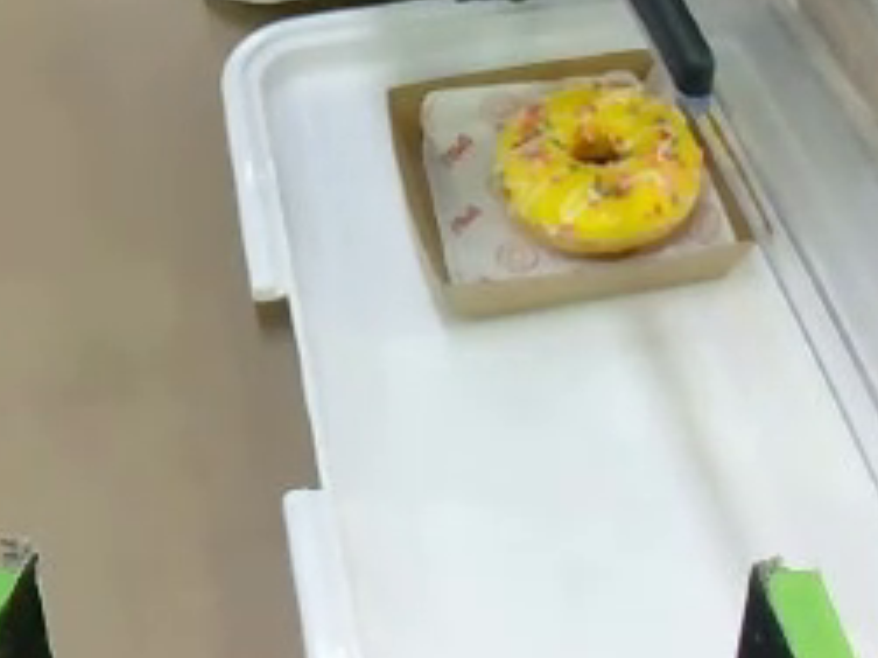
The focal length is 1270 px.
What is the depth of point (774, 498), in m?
0.47
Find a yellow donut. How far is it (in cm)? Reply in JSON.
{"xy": [596, 162], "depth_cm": 56.3}
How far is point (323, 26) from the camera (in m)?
0.65
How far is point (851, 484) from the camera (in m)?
0.47
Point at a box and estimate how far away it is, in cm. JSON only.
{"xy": [652, 271], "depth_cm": 53.1}
